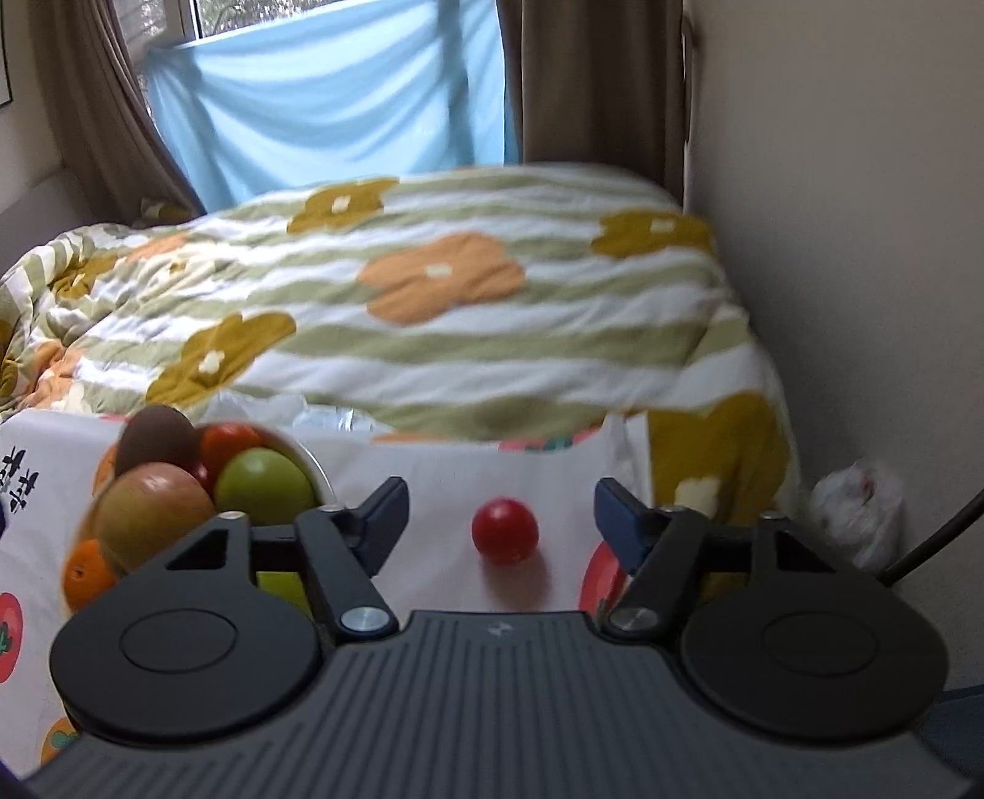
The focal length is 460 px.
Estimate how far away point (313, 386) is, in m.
0.576
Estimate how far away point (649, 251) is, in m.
0.727
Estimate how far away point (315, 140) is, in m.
1.304
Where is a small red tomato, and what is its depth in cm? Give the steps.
Location: (503, 525)
Opposite edges: (489, 501), (519, 561)
Size in pixels = sqrt((519 - 489)^2 + (561 - 501)^2) = 67 px
Actual size: about 3.2 cm
Distance = focal length * actual size / size in pixels = 460 * 3.2 / 67 = 22.0 cm
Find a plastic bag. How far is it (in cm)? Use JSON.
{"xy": [855, 506], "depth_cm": 45.3}
